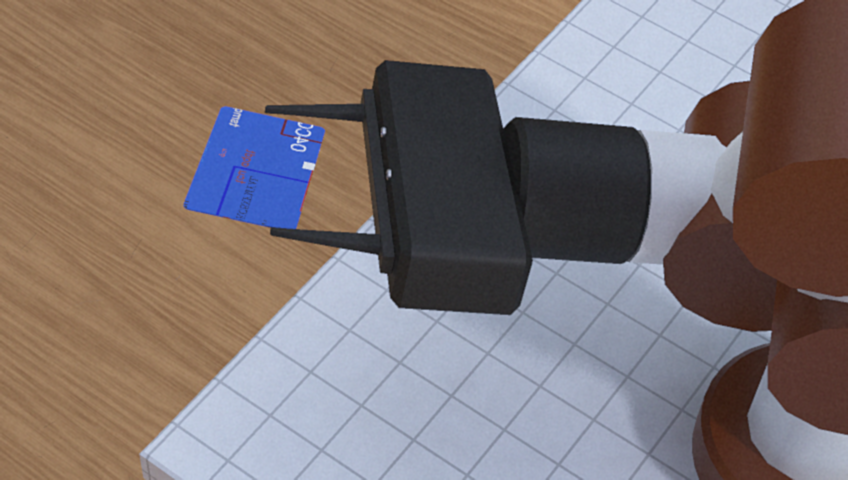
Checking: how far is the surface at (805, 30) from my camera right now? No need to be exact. Around 70 cm
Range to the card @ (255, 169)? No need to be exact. Around 81 cm
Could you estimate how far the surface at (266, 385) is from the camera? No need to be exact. Around 92 cm
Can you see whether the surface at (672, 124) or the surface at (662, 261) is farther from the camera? The surface at (672, 124)
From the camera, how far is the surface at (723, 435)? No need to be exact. Around 88 cm
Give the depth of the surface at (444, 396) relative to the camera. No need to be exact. Around 92 cm
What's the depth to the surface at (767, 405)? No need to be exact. Around 85 cm
